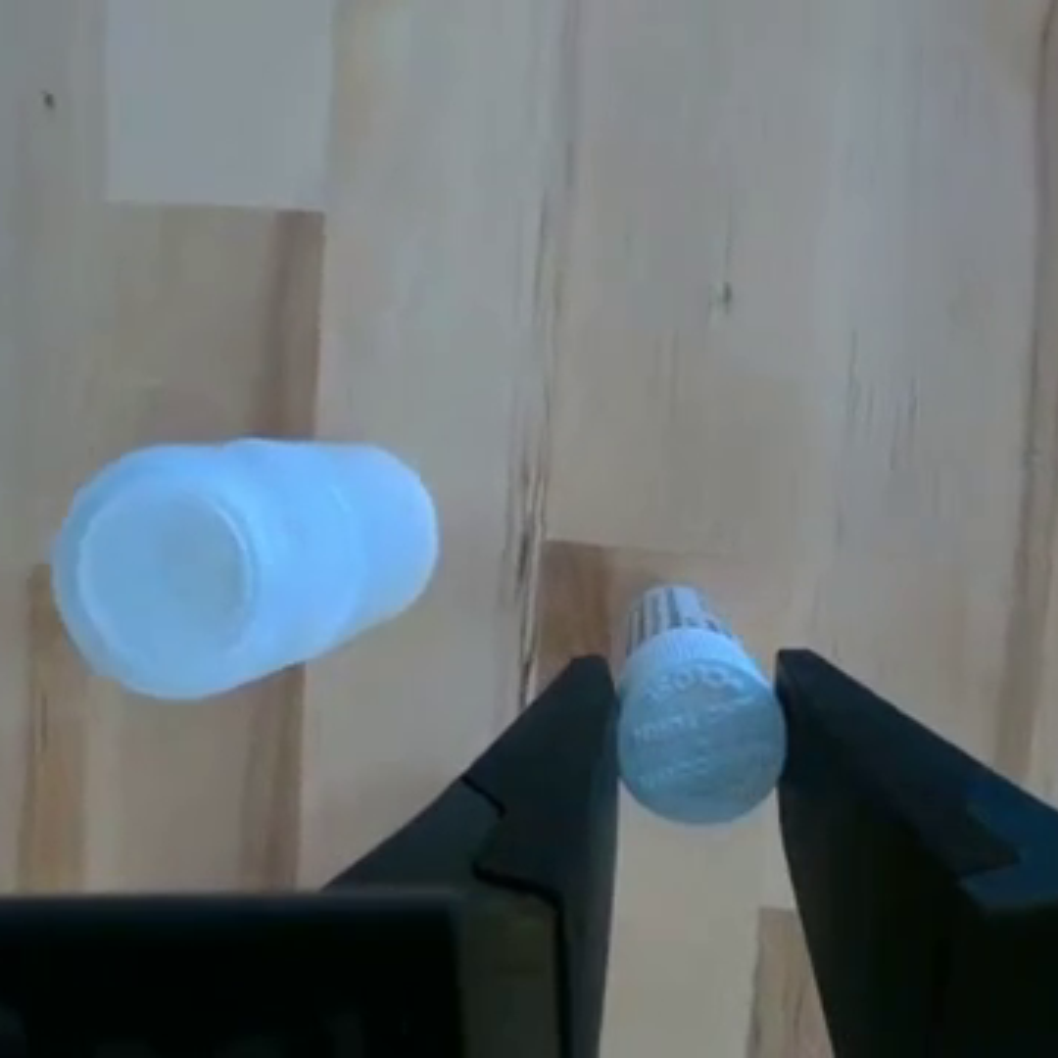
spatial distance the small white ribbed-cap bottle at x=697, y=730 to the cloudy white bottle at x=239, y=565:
6 cm.
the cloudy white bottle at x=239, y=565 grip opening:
3 cm.
